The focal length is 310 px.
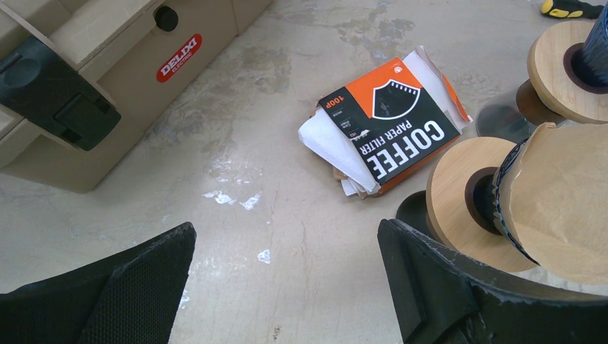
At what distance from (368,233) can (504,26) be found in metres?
0.418

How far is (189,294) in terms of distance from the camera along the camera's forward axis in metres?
0.360

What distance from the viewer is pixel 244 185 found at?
400 millimetres

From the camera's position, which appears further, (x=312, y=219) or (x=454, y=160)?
(x=312, y=219)

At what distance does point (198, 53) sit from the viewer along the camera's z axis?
400 millimetres

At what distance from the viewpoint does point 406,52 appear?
475 mm

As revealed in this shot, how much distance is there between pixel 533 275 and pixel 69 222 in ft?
1.890

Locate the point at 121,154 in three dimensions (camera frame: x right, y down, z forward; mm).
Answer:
(-235, -25, 383)

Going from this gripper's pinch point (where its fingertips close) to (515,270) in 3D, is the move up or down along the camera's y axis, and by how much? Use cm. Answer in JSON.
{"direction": "down", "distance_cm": 5.4}

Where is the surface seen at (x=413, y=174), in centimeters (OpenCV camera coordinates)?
(14.2, 0.0, 41.7)

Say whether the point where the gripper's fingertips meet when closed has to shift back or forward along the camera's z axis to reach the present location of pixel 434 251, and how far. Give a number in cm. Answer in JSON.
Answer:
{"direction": "back", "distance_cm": 4.8}

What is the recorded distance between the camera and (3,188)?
1.247 feet

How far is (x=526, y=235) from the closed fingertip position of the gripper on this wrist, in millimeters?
139

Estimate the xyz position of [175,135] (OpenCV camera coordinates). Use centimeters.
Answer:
(-18.0, -5.3, 41.3)

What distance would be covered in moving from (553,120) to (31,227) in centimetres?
62.3

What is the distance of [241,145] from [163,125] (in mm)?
110

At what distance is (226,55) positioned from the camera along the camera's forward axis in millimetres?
454

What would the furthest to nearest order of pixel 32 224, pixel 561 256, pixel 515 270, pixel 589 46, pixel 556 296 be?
1. pixel 32 224
2. pixel 589 46
3. pixel 515 270
4. pixel 561 256
5. pixel 556 296

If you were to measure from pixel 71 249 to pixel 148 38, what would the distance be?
264 mm

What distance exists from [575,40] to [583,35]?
0.52 inches

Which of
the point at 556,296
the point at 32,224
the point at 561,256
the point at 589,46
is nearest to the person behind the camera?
the point at 556,296

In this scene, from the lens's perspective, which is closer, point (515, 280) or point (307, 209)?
point (515, 280)

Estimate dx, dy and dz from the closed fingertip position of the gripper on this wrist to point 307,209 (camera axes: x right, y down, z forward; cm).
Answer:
(0.7, 2.1, 24.8)

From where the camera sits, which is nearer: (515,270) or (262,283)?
(515,270)

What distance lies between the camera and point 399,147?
37.3 centimetres

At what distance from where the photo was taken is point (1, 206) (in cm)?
37.4

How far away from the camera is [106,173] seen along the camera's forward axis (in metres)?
0.380
